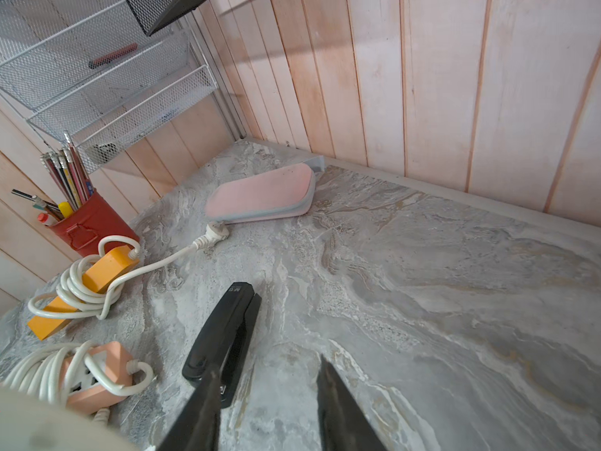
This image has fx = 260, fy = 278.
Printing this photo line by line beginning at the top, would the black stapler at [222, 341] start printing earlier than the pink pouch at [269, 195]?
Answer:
no
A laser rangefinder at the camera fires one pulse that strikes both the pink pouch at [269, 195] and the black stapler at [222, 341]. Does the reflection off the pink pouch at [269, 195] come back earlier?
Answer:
no
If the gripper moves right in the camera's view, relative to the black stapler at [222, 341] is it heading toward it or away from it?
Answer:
away from it
